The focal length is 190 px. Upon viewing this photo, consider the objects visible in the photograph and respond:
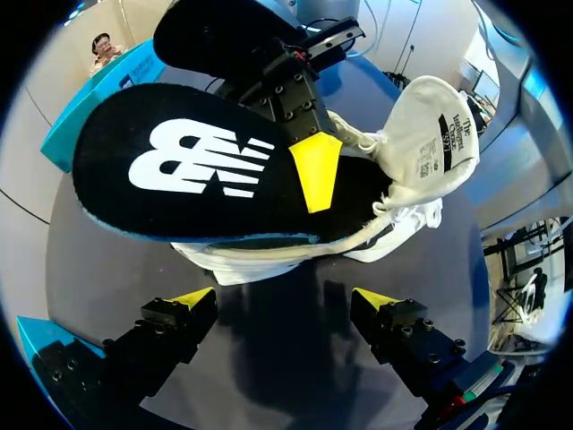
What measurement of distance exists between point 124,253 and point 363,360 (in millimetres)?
321

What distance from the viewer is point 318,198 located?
8.9 cm

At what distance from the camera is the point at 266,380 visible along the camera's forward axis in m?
0.143

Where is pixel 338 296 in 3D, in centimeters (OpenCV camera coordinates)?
(5.5, 7.9, 17.7)

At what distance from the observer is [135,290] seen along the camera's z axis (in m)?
0.169

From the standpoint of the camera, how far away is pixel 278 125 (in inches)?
3.42

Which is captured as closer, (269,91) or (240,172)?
(240,172)

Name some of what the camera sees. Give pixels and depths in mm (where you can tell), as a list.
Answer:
- shoe (394, 225)
- insole (180, 171): 51 mm

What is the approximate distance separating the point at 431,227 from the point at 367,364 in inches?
7.55

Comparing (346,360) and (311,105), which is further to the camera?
(346,360)

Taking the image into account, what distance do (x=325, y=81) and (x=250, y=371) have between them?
48.7cm

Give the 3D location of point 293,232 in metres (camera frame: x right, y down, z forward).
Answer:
(0.004, 0.006, 0.085)

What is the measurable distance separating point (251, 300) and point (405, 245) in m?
0.188

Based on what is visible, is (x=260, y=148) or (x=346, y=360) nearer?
(x=260, y=148)

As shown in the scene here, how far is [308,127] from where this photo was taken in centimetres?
8.1

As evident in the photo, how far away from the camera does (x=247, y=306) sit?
0.565 ft

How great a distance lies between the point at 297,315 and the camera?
6.70 inches

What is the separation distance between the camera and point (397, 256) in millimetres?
191
